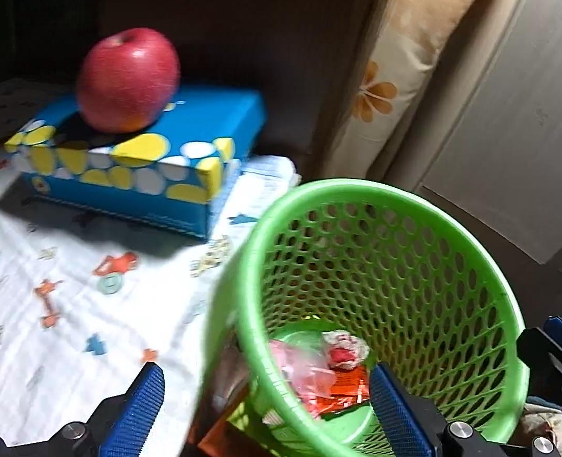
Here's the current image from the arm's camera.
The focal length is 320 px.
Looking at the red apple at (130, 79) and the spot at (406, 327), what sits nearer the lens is the red apple at (130, 79).
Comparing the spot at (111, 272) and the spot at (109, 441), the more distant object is the spot at (111, 272).
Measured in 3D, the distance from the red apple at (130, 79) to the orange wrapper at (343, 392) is 0.406 m.
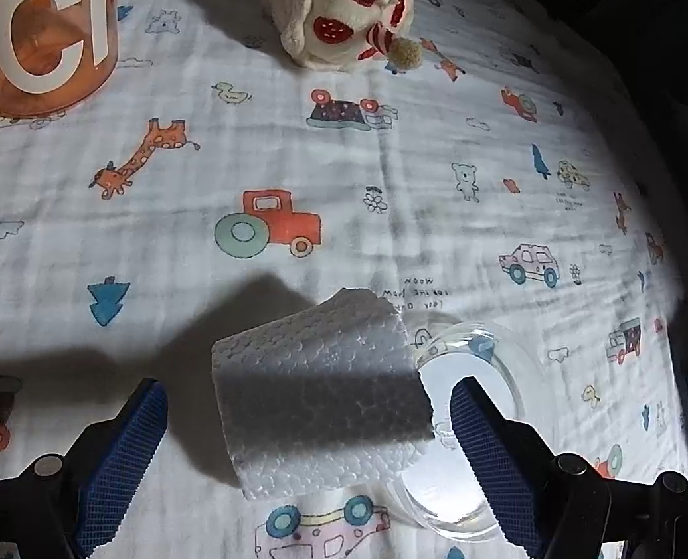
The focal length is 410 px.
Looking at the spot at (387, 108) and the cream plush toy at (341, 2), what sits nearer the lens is the cream plush toy at (341, 2).
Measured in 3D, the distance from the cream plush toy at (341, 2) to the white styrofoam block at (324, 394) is 0.173 m.
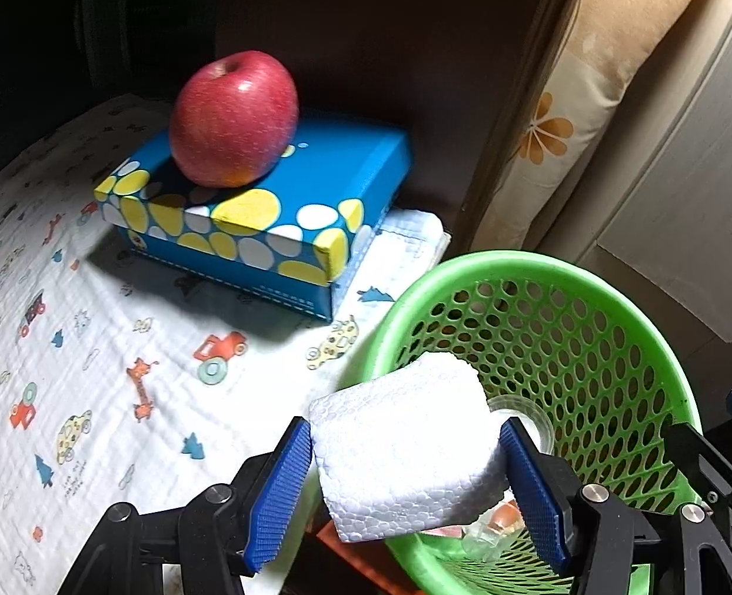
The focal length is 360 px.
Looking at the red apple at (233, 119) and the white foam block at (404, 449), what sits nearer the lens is the white foam block.
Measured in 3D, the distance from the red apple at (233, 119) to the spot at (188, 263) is 0.136 m.
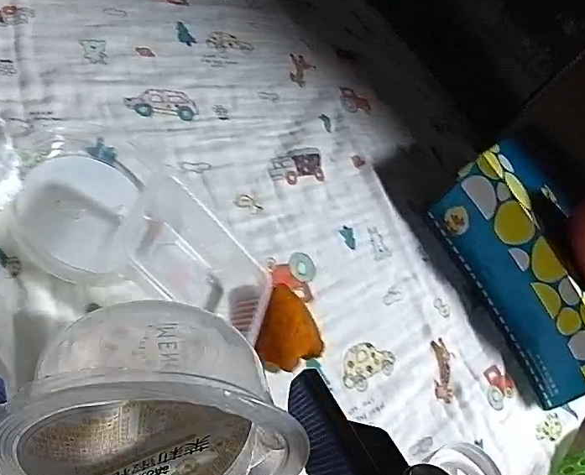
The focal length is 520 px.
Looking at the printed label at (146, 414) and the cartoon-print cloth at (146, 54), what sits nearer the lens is the printed label.
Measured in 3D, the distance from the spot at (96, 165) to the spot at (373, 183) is 0.233 m.
